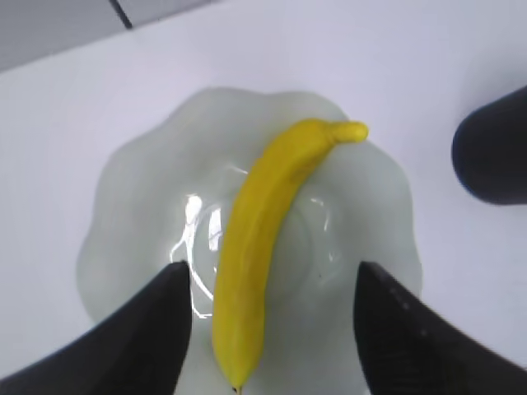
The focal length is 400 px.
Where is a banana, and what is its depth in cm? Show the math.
Position in the image: (259, 246)
Edge pixels: (214, 348), (324, 120)
Size in the image = sqrt((324 - 214)^2 + (348 - 120)^2) = 253 px
True size ≈ 17.8 cm
Distance = focal length * true size / size in the image = 400 * 17.8 / 253 = 28.1 cm
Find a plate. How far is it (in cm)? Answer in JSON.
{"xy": [139, 206], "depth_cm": 28.2}
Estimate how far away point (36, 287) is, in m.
0.315
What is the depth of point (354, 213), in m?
0.293
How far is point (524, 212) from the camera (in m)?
0.333
